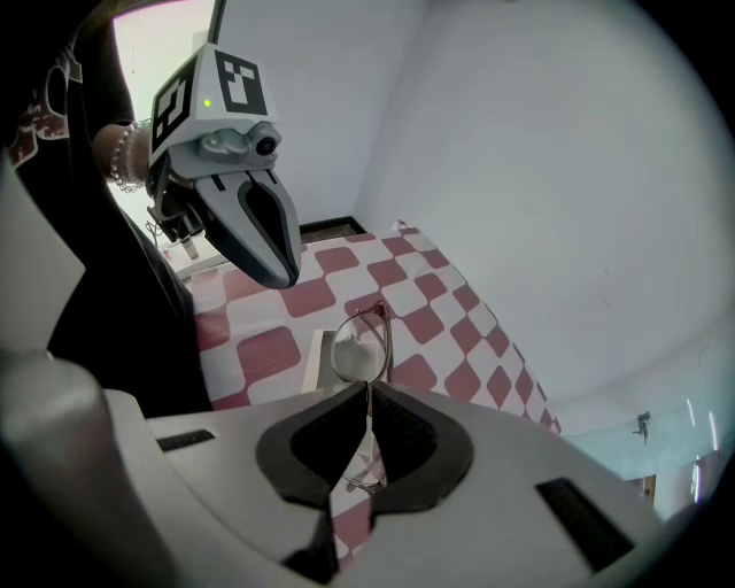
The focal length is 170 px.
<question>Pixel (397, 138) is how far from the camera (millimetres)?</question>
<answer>I'd estimate 906 millimetres.</answer>
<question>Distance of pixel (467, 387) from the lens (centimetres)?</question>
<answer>That's 27.9 centimetres.</answer>
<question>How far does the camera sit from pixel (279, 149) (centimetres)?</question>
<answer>About 76.2 centimetres.</answer>
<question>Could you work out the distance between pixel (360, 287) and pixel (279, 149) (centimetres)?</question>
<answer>Roughly 105.3 centimetres.</answer>
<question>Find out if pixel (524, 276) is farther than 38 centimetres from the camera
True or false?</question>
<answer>true</answer>
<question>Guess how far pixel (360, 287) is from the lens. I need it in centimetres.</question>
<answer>It's about 33.3 centimetres away.</answer>
